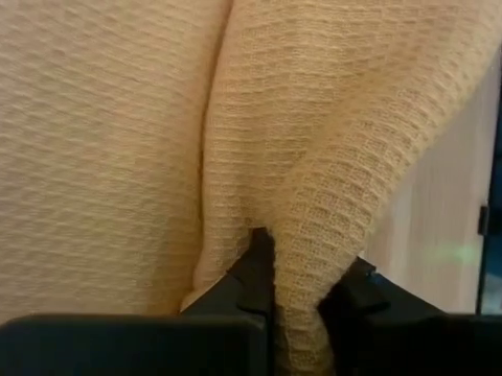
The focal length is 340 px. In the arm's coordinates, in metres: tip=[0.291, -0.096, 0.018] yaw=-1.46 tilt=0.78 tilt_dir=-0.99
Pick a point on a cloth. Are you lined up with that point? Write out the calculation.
Cloth: pixel (149, 125)
Spot straight below the gripper: (248, 241)
Gap right in the image ≈ -0.038 m
Gap up in the image ≈ 0.038 m
Image right, in the arm's axes = (cos(yaw), sin(yaw)) = (cos(-1.46), sin(-1.46)) = (0.111, -0.994)
Image up, in the arm's axes = (-sin(yaw), cos(yaw)) = (0.994, 0.111)
Move = gap right × image right + gap up × image up = -0.038 × (0.111, -0.994) + 0.038 × (0.994, 0.111) = (0.034, 0.042) m
New position = tip + move = (0.291, -0.096) + (0.034, 0.042) = (0.325, -0.054) m
Distance to move = √(0.034² + 0.042²) = 0.054 m
Lined up (within 0.02 m)? 0.054 ≥ 0.02, so no
